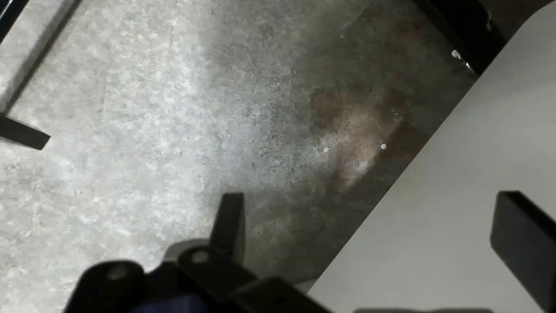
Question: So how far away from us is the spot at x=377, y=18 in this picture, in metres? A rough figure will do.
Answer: 0.96 metres

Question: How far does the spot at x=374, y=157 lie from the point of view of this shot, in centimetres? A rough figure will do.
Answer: 96 centimetres

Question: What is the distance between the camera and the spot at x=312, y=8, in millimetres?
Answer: 967 millimetres

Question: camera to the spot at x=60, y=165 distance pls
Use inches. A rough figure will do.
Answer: 37 inches

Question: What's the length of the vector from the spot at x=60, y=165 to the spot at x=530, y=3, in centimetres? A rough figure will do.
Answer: 102 centimetres

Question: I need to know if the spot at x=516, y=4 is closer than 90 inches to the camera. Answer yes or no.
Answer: yes

